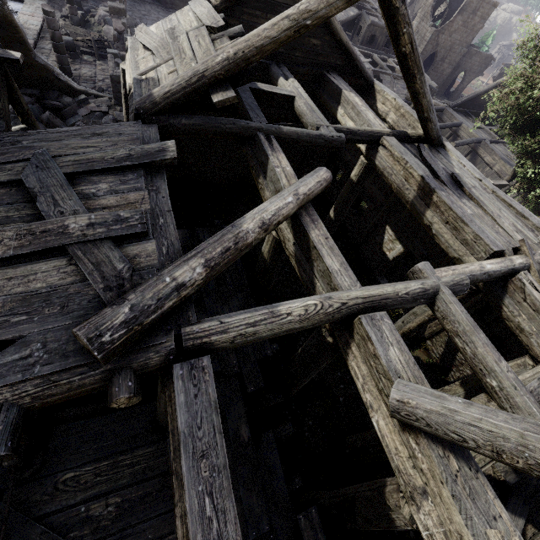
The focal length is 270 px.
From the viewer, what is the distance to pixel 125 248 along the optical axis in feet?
11.5

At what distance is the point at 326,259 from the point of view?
4.28 meters

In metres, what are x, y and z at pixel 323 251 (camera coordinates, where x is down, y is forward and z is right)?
(-0.29, 4.37, 0.87)

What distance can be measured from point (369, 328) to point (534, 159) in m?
14.0

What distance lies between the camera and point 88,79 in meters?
16.2

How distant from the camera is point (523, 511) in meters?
5.52

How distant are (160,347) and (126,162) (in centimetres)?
314

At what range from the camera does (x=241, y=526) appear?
4.51m

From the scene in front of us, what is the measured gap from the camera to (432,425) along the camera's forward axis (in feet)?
9.05

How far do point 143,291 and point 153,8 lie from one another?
34.7 m

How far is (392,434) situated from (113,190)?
5098 mm

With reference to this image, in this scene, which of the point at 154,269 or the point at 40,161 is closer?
the point at 154,269

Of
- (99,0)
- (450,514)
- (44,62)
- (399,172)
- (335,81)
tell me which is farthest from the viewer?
(99,0)

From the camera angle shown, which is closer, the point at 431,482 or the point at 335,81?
the point at 431,482

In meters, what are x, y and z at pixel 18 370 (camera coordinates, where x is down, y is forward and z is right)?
(0.97, 2.59, -2.41)

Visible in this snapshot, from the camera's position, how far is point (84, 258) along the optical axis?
129 inches

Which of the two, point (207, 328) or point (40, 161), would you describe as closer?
point (207, 328)

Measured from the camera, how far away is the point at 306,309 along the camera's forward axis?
3.50 meters

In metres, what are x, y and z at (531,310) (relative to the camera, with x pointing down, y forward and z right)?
(0.77, 5.16, 4.99)

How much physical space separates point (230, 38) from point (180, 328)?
271 inches

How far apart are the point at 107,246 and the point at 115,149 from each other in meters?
2.07

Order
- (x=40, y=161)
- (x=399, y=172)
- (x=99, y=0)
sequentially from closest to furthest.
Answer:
(x=40, y=161) < (x=399, y=172) < (x=99, y=0)

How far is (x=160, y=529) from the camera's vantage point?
4.21 metres
